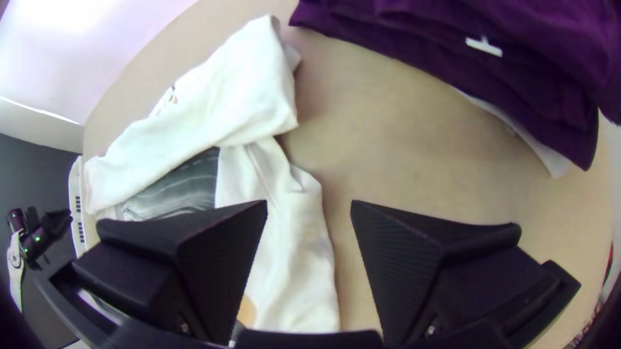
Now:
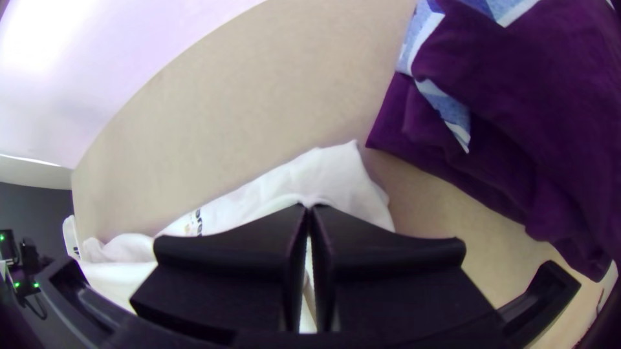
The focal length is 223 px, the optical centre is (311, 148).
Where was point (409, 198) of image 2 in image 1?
[319, 56]
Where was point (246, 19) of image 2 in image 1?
out of view
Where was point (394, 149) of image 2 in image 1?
[305, 21]
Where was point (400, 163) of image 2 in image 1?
[315, 36]
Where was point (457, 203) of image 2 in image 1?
[362, 60]
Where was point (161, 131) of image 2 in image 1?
[170, 52]
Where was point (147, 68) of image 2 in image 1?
[168, 21]
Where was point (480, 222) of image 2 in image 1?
[387, 76]
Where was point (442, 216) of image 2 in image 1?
[348, 68]
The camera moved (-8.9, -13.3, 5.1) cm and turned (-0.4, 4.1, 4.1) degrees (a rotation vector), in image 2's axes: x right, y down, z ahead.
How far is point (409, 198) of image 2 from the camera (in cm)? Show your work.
Same point in image 1: (319, 56)
Lens distortion: too large to triangulate
Estimated depth ≈ 15.9 cm
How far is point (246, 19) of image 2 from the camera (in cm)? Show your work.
Same point in image 1: out of view, so can't triangulate
Estimated depth ≈ 22.9 cm
